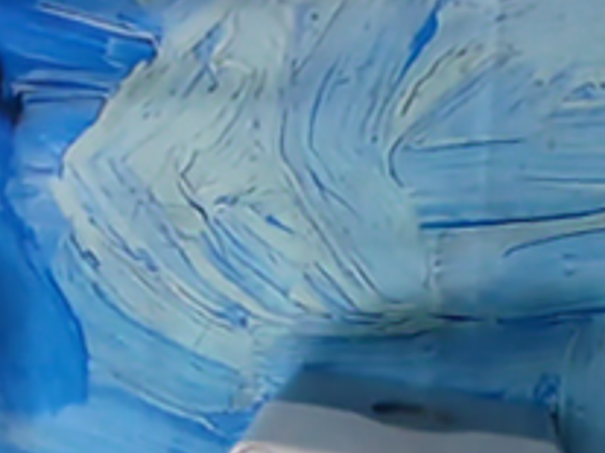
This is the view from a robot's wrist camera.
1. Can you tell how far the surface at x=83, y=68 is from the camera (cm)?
35.4 centimeters
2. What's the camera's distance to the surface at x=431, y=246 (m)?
0.345 meters
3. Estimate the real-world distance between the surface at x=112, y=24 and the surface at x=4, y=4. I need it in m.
0.029 meters
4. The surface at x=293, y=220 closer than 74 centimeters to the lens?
Yes
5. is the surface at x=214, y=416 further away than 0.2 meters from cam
Yes
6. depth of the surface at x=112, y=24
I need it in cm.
35.1 centimeters
